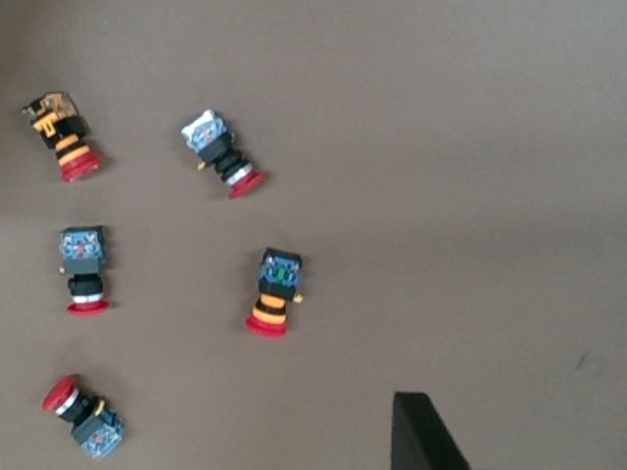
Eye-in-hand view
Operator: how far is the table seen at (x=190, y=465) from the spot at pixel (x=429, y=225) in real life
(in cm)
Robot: ~33 centimetres
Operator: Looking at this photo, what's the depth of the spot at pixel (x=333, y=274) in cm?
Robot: ~64 centimetres
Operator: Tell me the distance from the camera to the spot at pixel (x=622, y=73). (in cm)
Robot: ~63 centimetres
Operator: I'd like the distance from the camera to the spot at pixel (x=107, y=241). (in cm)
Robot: ~62 centimetres
